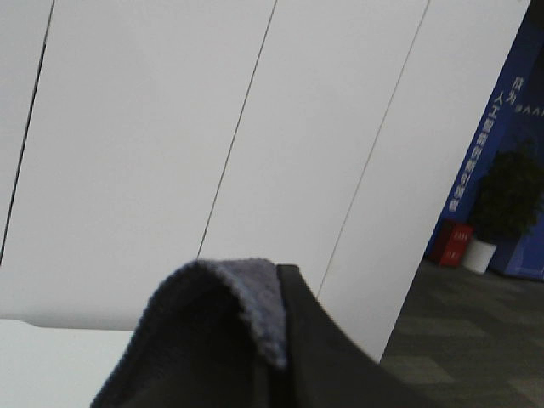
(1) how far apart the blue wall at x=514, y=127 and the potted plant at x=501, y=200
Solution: approximately 85.4 cm
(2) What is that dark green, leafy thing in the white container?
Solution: A potted plant
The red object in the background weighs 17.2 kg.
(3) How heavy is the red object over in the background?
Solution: 17.2 kg
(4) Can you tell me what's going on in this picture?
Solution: A blurry dark grey shape sits in front of large white panels, with a potted plant, a red object and a blue wall with white writing off to the right.
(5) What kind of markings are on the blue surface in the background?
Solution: It has white Chinese characters on it.
